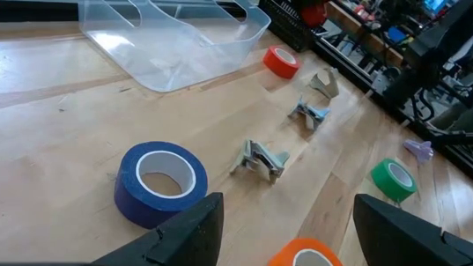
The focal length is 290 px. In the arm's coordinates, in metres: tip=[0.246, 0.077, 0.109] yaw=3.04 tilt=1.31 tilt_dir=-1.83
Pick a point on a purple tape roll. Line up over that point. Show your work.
Purple tape roll: pixel (160, 181)
Where the gripper would land: below the picture
Offset right in the picture ~ -0.046 m
Offset up in the picture ~ 0.094 m
Picture right, in the arm's axes = (cos(yaw), sin(yaw)) = (cos(3.04), sin(3.04)) = (-0.995, 0.101)
Picture up, in the arm's axes = (-sin(yaw), cos(yaw)) = (-0.101, -0.995)
Move = offset right * picture right + offset up * picture up = -0.046 * (-0.995, 0.101) + 0.094 * (-0.101, -0.995) = (0.036, -0.098) m
New position = tip + move = (0.246, 0.077) + (0.036, -0.098) = (0.282, -0.021) m
Distance to move = sqrt(0.036**2 + (-0.098)**2) = 0.104 m
Lined up already (within 0.02 m)? 0.104 >= 0.02, so no
